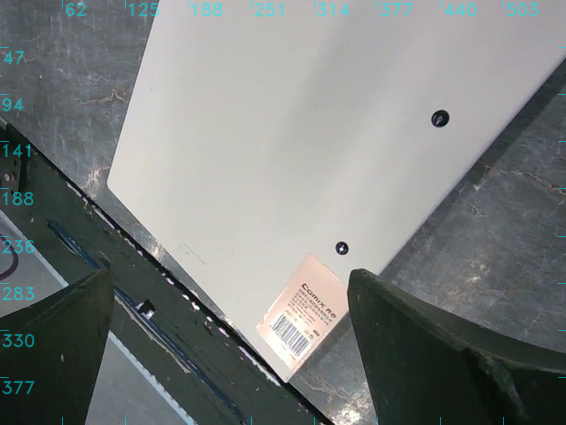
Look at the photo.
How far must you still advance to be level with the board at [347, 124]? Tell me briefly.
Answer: About 10.7 centimeters along the axis.
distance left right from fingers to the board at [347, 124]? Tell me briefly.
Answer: It comes to 6.4 centimeters to the right.
